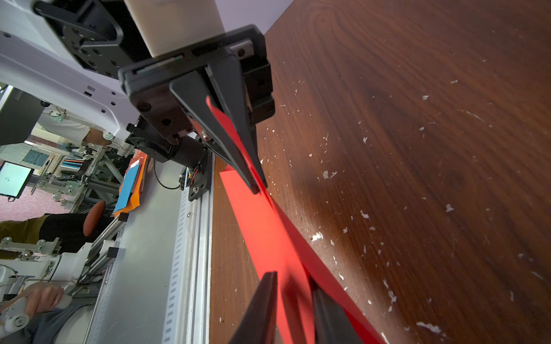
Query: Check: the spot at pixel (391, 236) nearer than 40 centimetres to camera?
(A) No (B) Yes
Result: (B) Yes
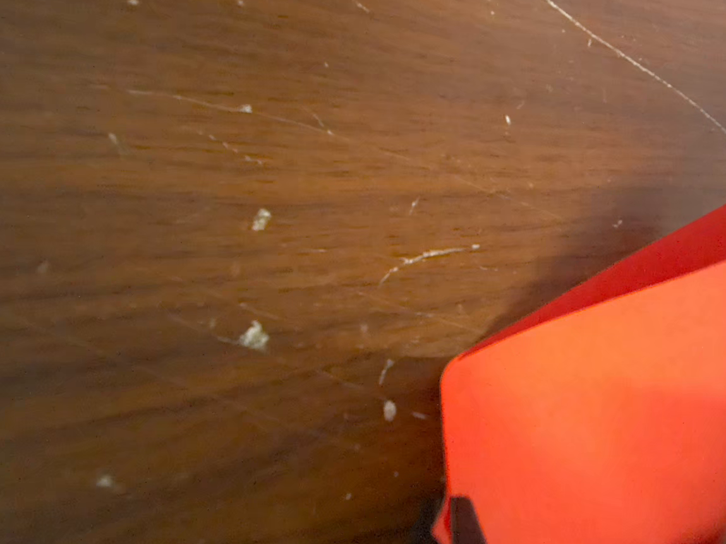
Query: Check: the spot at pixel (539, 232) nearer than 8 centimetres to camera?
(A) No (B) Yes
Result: (A) No
